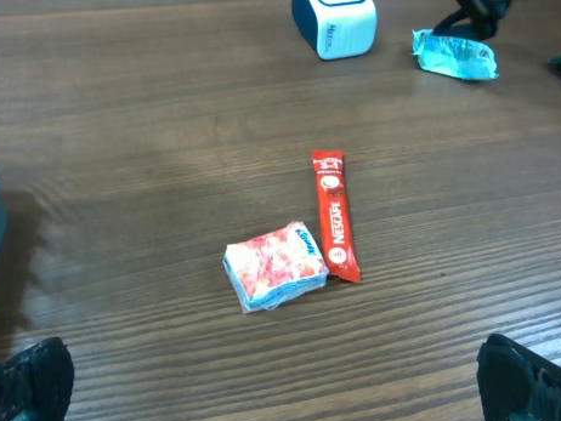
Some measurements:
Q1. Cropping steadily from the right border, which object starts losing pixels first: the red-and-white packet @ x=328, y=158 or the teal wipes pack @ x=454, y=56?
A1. the teal wipes pack

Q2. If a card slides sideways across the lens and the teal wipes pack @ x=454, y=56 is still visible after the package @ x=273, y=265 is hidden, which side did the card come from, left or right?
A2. left

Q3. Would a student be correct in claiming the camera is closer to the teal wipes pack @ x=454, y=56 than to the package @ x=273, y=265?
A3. no

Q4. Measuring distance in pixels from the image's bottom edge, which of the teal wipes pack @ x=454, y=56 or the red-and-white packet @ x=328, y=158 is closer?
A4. the red-and-white packet

